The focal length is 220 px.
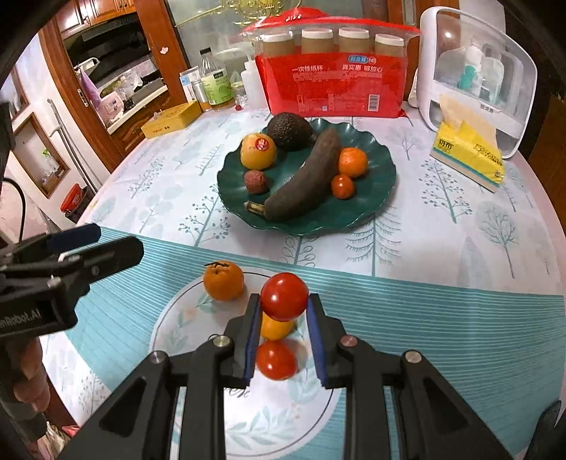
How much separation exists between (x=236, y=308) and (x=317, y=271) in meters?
0.089

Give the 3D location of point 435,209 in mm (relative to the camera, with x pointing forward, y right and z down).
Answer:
(227, 195, -44)

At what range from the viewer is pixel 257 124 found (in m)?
0.410

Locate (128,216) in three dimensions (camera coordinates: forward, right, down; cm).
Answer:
(32.3, -28.6, -5.0)

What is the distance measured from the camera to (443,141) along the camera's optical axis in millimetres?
243

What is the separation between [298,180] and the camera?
0.225m

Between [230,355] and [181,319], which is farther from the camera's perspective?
[181,319]

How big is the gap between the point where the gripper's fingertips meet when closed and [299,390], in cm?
9.4

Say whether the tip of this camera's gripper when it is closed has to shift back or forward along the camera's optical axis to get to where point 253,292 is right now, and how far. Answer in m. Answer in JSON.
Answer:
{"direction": "forward", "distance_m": 0.082}

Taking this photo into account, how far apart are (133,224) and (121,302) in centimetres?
14.3

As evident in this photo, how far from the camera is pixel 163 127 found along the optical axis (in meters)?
0.490

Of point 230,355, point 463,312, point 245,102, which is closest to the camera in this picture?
point 230,355

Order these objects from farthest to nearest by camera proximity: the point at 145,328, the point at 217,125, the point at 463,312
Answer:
the point at 217,125, the point at 145,328, the point at 463,312

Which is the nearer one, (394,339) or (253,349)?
(253,349)

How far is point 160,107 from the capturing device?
1.206m

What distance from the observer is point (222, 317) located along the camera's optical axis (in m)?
0.202

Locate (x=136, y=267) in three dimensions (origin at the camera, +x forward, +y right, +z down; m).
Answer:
(0.255, -0.210, 0.034)

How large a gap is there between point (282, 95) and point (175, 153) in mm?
262

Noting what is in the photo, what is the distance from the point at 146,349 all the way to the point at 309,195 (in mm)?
256

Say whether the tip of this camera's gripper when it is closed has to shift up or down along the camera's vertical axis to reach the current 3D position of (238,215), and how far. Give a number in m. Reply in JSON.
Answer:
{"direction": "up", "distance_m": 0.067}

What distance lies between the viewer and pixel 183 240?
10.42 inches

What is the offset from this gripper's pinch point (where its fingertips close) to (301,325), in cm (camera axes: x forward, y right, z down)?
(5.8, 1.5, 3.8)

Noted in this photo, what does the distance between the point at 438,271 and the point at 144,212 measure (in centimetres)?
43.5

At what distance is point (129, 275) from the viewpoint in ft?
0.817

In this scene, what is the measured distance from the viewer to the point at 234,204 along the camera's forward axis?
25.4 cm

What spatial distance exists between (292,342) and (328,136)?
0.231 metres

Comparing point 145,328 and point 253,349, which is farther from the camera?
point 145,328
